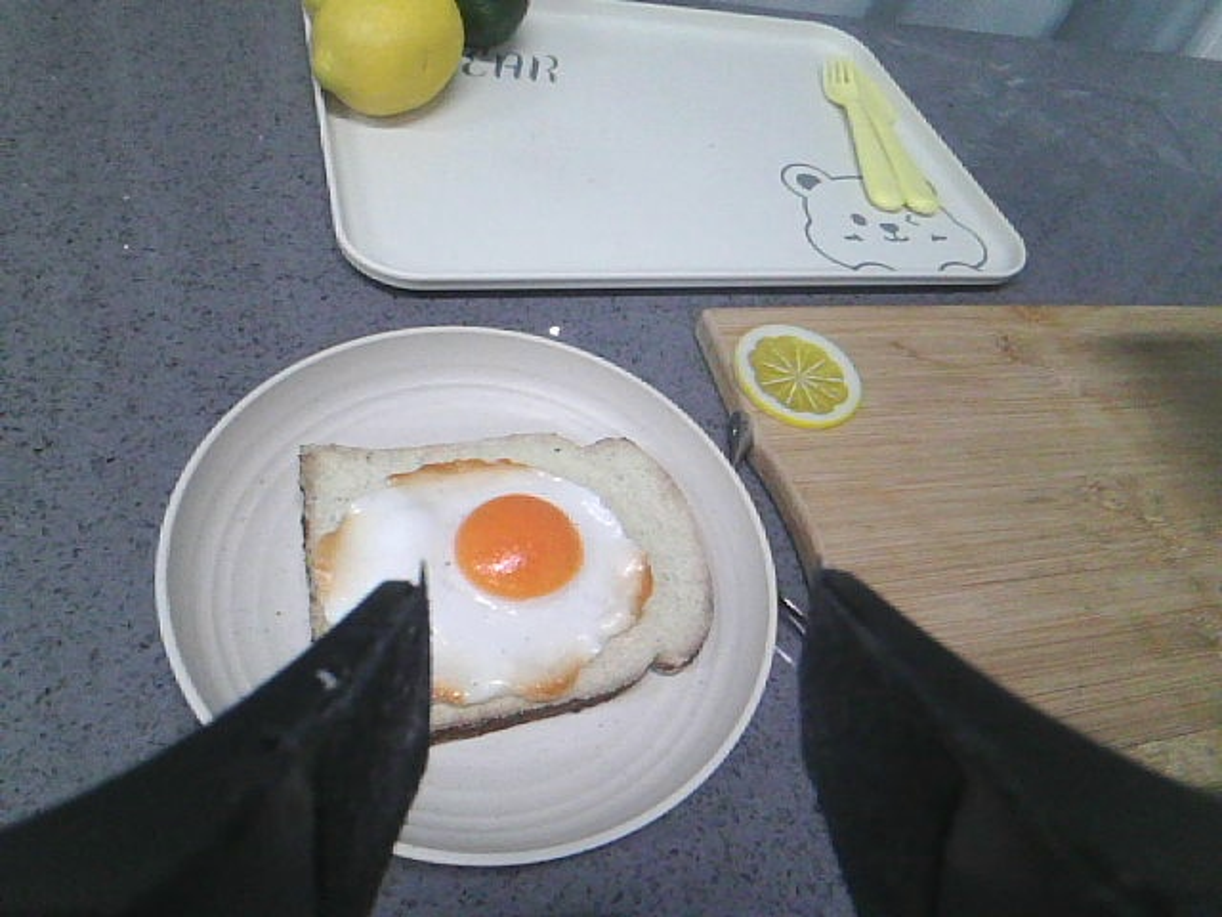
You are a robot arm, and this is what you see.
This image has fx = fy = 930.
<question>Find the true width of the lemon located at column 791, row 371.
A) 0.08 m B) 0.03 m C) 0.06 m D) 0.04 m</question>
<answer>C) 0.06 m</answer>
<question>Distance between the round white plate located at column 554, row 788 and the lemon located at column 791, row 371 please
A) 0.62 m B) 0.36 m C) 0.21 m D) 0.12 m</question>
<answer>C) 0.21 m</answer>
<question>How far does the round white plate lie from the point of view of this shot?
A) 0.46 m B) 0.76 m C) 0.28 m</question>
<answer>C) 0.28 m</answer>
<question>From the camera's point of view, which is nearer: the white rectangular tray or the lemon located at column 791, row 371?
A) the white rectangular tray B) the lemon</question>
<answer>B) the lemon</answer>
